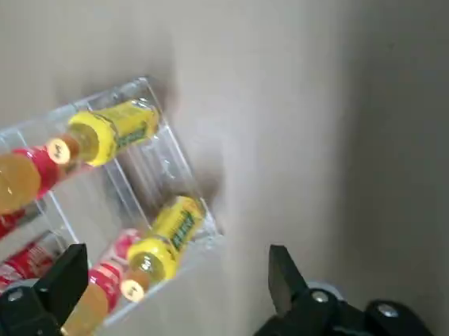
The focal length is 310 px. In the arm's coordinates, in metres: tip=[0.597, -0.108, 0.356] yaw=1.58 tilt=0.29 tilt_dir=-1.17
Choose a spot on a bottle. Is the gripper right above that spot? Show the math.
Bottle: at (97, 134)
Where the gripper would land: (253, 130)
Gap right in the picture ≈ -0.167 m
Gap up in the picture ≈ 0.021 m
Picture right, in the arm's axes = (cos(yaw), sin(yaw)) = (cos(1.58), sin(1.58)) = (-0.009, 1.000)
Picture up, in the arm's axes = (-sin(yaw), cos(yaw)) = (-1.000, -0.009)
Move = gap right × picture right + gap up × picture up = -0.167 × (-0.009, 1.000) + 0.021 × (-1.000, -0.009) = (-0.019, -0.167) m
New position = tip + move = (0.597, -0.108) + (-0.019, -0.167) = (0.578, -0.275) m
Length of the move = √((-0.019)² + (-0.167)²) = 0.168 m
Lined up (within 0.02 m)? 0.168 ≥ 0.02, so no
